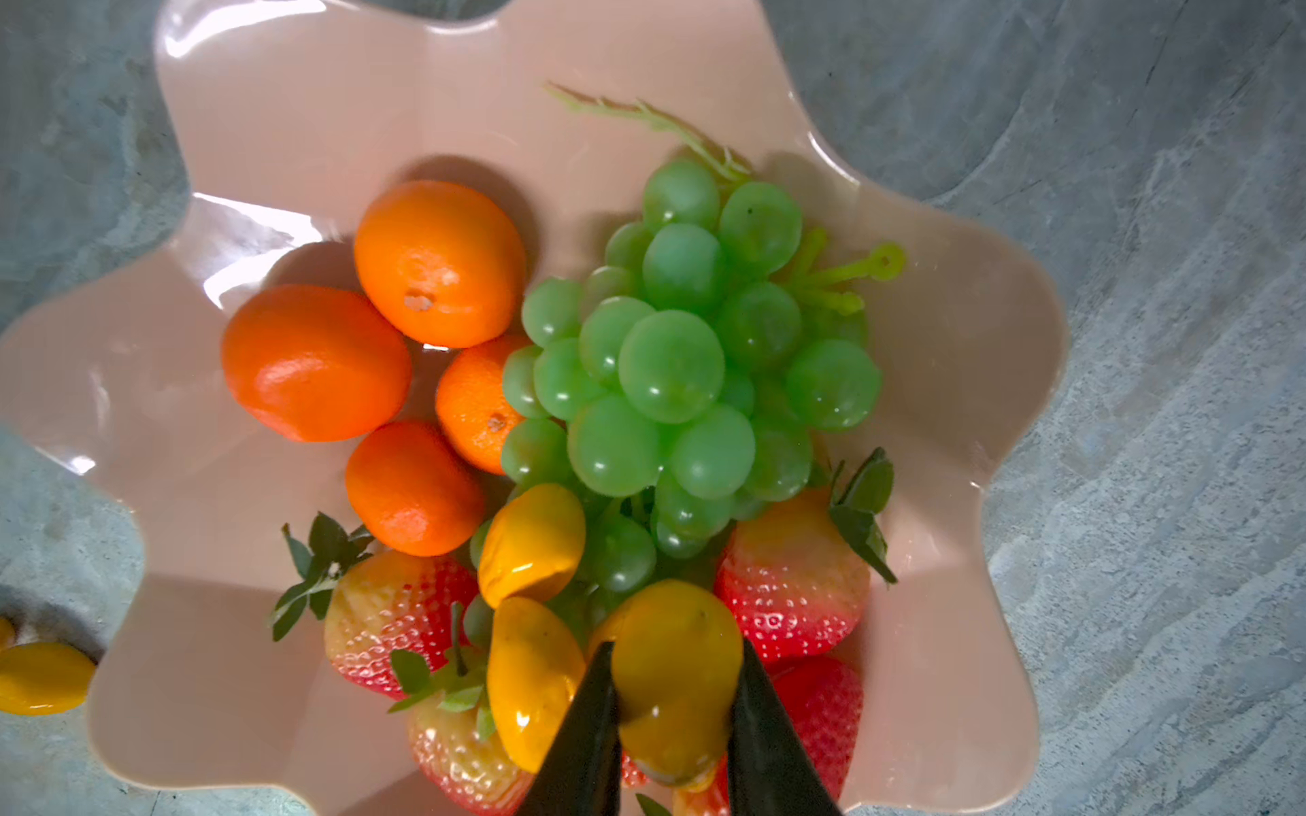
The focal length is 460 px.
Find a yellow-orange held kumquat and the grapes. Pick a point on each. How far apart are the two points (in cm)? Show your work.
Yellow-orange held kumquat: pixel (675, 678), depth ~ 7.8 cm
Grapes: pixel (672, 368), depth ~ 7.6 cm
Difference in the image plane ~ 4.9 cm
Depth difference = 7.8 - 7.6 = 0.2 cm
Total distance = sqrt(difference in the image plane**2 + depth difference**2) = sqrt(4.9**2 + 0.2**2) = 4.9 cm
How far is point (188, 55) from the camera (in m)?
0.097
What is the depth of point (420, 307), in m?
0.117
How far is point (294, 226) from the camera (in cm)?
12.5
